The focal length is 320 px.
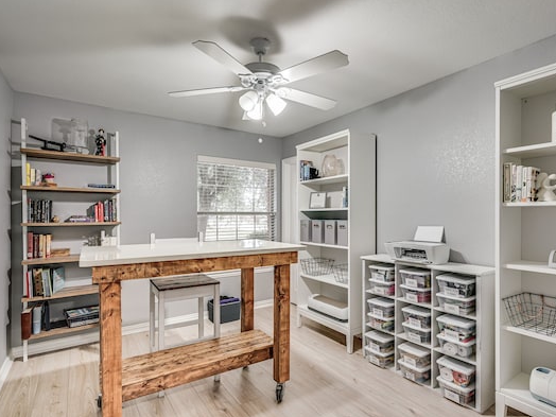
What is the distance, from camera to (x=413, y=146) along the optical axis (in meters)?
3.11

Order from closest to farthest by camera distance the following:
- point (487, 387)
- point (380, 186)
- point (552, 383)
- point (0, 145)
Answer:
1. point (552, 383)
2. point (487, 387)
3. point (0, 145)
4. point (380, 186)

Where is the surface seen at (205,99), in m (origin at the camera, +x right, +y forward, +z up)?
(-0.74, 3.32, 1.11)

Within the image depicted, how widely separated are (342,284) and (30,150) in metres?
3.16

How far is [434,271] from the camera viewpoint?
256cm

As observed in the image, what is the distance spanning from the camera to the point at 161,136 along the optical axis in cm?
391

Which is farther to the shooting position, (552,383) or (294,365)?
(294,365)

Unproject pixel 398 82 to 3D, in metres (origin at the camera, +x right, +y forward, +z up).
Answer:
(1.09, 2.97, 1.14)

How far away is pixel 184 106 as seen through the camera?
3.54 meters

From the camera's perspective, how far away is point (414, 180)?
10.2 ft

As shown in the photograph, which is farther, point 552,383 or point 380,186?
point 380,186

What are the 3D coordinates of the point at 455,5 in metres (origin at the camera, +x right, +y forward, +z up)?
(1.02, 1.89, 1.16)

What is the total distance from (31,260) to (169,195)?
4.99 feet

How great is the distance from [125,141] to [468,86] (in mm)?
3441

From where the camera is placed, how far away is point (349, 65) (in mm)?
2624

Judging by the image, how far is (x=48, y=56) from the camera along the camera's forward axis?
2457 millimetres

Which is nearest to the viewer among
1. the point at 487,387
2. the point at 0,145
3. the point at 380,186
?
the point at 487,387

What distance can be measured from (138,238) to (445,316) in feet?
10.5

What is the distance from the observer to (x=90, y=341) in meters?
3.29

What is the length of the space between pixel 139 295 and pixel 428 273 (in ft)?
9.97

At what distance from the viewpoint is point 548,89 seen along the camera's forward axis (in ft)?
7.16

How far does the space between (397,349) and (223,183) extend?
2.89m

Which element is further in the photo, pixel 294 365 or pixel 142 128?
pixel 142 128
